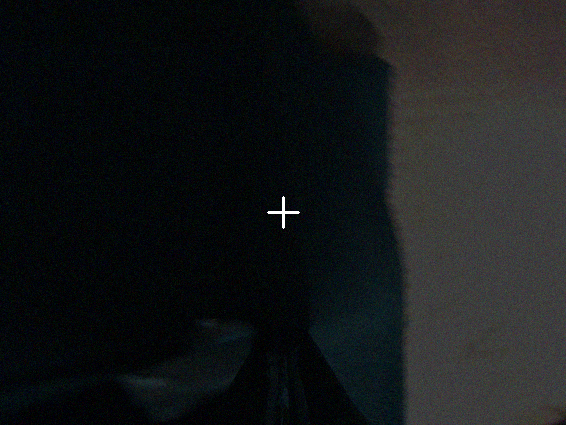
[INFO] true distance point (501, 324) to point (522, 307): 14mm
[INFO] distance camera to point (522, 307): 202mm
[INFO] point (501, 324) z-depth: 204mm
